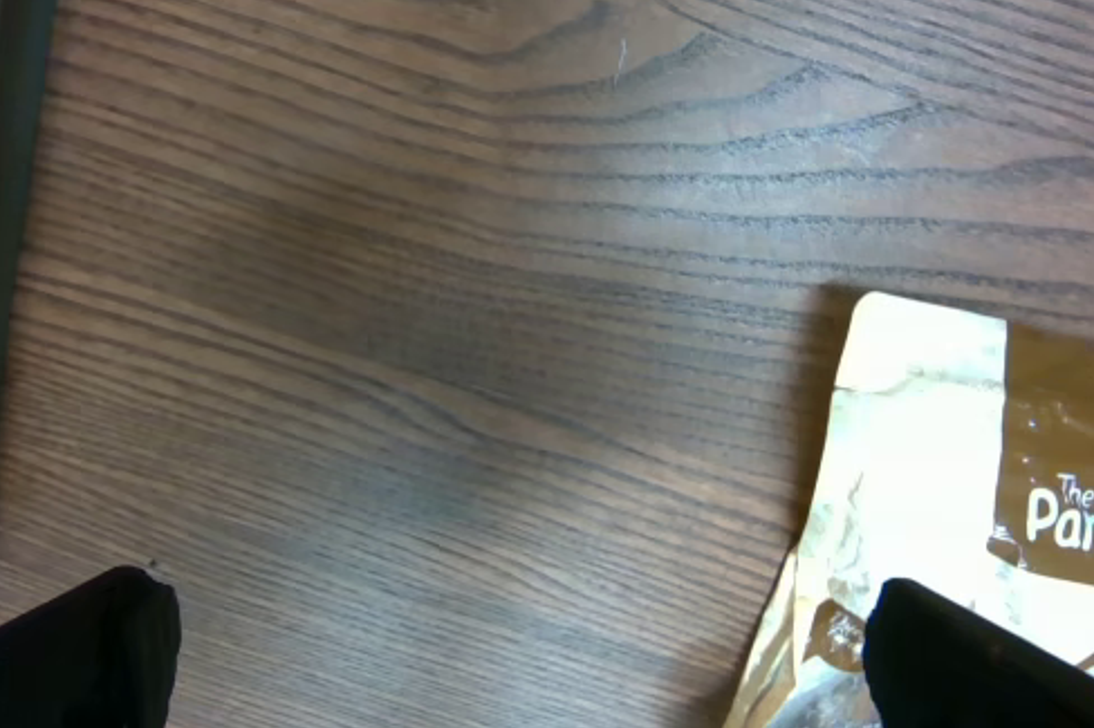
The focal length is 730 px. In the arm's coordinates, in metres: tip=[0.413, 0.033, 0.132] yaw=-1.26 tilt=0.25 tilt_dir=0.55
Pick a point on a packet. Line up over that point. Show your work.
Packet: pixel (1016, 487)
Going straight down, the gripper lands at: (538, 367)
Gap right in the picture ≈ 0.128 m
Gap up in the picture ≈ -0.020 m
Picture right, in the arm's axes = (cos(yaw), sin(yaw)) = (cos(-1.26), sin(-1.26)) = (0.306, -0.952)
Picture up, in the arm's axes = (-sin(yaw), cos(yaw)) = (0.952, 0.306)
Move = gap right × picture right + gap up × picture up = 0.128 × (0.306, -0.952) + (-0.020) × (0.952, 0.306) = (0.020, -0.128) m
Goal = tip + move = (0.413, 0.033) + (0.020, -0.128) = (0.433, -0.095) m
Distance to move = √(0.020² + (-0.128)²) = 0.130 m
Lined up before moving (within 0.02 m)? 0.130 ≥ 0.02, so no
